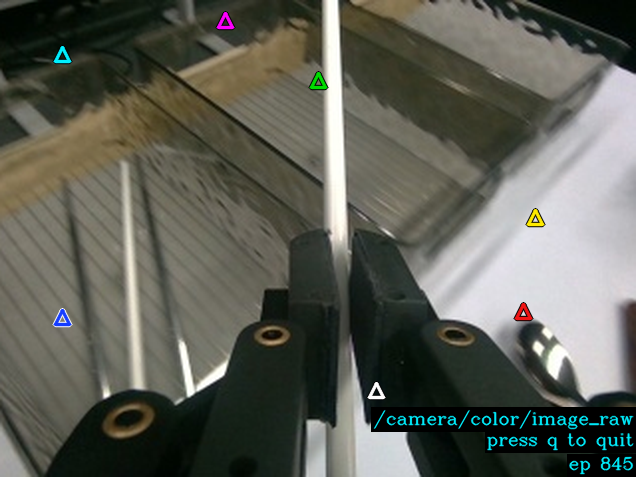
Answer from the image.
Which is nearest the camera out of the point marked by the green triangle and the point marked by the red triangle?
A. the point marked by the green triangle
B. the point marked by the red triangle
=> B
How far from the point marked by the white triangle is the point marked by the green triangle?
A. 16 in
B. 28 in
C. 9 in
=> A
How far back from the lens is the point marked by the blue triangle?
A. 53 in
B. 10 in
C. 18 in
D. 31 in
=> B
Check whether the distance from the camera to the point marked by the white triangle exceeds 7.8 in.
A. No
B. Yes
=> A
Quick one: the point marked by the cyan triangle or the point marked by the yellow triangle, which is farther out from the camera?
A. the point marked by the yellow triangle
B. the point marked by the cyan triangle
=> B
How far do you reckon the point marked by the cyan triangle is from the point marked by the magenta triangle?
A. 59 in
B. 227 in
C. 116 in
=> A
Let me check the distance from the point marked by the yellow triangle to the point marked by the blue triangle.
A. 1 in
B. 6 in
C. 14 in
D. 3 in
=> C
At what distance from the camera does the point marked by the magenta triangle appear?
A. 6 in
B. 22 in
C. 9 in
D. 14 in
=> D
